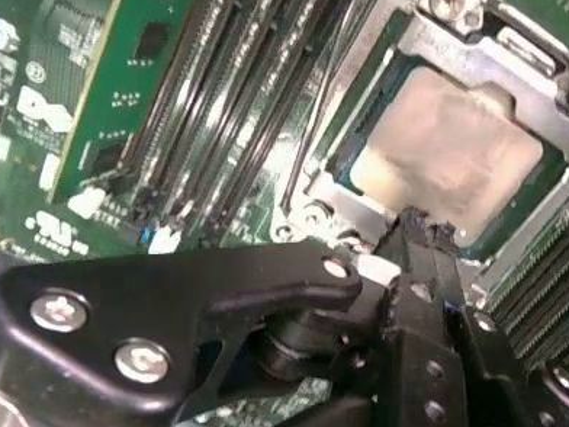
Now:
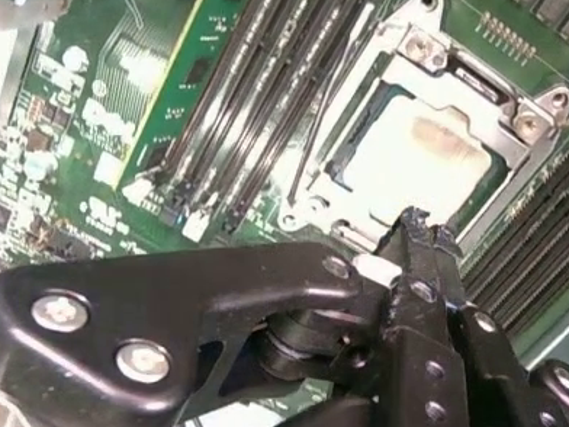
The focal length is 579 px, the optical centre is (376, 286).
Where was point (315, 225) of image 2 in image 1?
[317, 238]
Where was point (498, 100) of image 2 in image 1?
[552, 71]
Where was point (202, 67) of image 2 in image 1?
[158, 36]
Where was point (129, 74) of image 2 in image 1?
[71, 52]
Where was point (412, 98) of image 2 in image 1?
[438, 72]
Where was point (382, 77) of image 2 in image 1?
[398, 45]
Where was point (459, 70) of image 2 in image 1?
[500, 31]
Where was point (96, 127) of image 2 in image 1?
[36, 122]
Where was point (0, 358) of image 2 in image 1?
on the gripper
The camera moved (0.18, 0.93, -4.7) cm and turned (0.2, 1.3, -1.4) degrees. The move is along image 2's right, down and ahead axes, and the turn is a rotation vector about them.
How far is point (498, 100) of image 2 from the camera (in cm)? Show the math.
Same point in image 1: (552, 71)
Lens distortion: small
With the camera's turn undone = (552, 71) rotated by (-0.2, -1.3, 1.4) degrees = (543, 79)
Disparity in x = 543 - 498 = 45 px
Pixels from centre = 543 - 376 = 167 px
Depth = (focal length * move right - pixels from centre * move ahead) / disparity = (579 * 0.18 - 167 * (-4.7)) / 45 = (104.22 - (-784.9)) / 45 = 889.12 / 45 = 19.8 cm
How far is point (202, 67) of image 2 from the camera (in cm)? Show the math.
Same point in image 1: (158, 36)
Lens distortion: small
With the camera's turn undone = (158, 36) rotated by (-0.2, -1.3, 1.4) degrees = (149, 31)
Disparity in x = 149 - 202 = -53 px
Pixels from centre = 149 - 376 = -227 px
Depth = (focal length * move right - pixels from centre * move ahead) / disparity = (579 * 0.18 - (-227) * (-4.7)) / (-53) = (104.22 - 1066.9) / (-53) = -962.68 / (-53) = 18.2 cm
